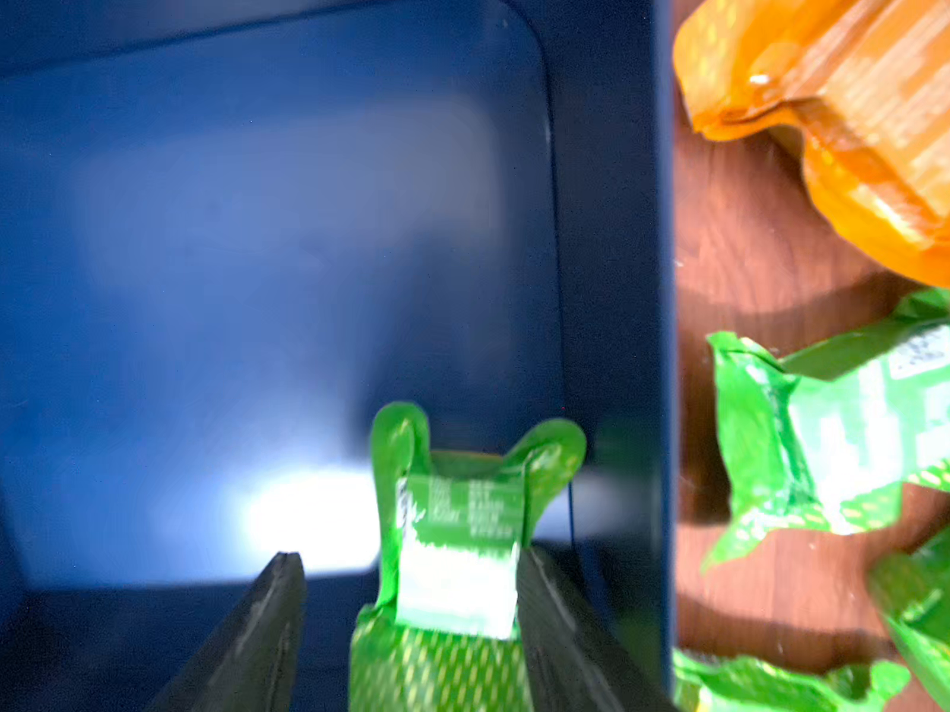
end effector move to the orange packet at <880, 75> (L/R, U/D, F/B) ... right: 10.0 centimeters, then up: 9.9 centimeters, then forward: 4.1 centimeters
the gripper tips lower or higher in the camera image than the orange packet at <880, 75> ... lower
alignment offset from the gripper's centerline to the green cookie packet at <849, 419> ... right: 10.7 centimeters, then up: 2.9 centimeters
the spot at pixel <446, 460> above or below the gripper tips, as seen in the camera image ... above
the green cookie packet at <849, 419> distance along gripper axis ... 2.1 centimeters
